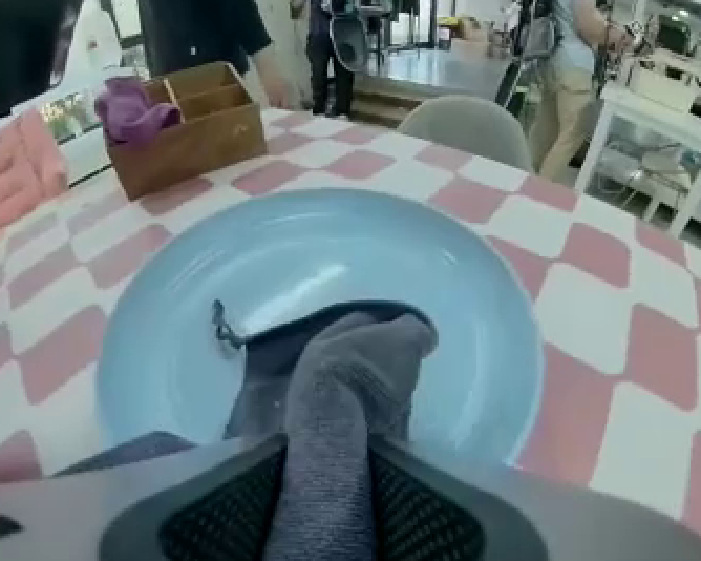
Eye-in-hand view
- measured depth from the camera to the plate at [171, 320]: 19.8 cm
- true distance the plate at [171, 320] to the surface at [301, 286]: 9.6 cm
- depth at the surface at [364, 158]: 39.2 cm
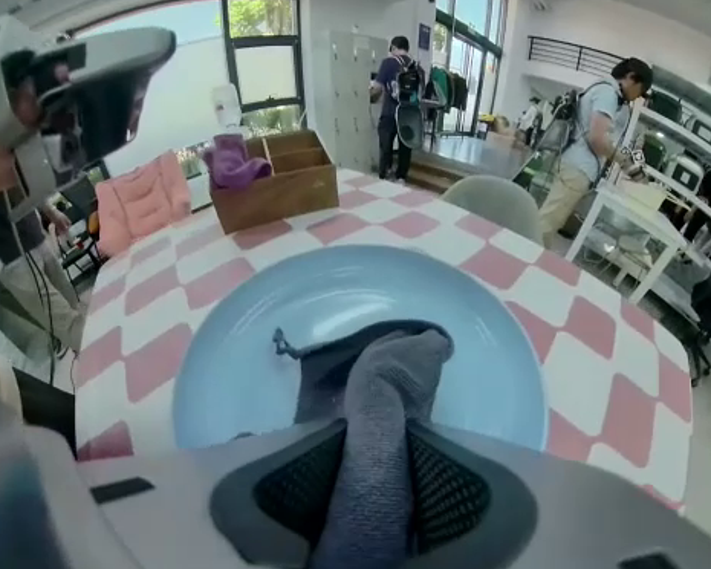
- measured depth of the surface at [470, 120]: 495.6 cm
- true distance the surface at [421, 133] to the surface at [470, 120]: 439.3 cm
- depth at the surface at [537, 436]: 9.3 cm
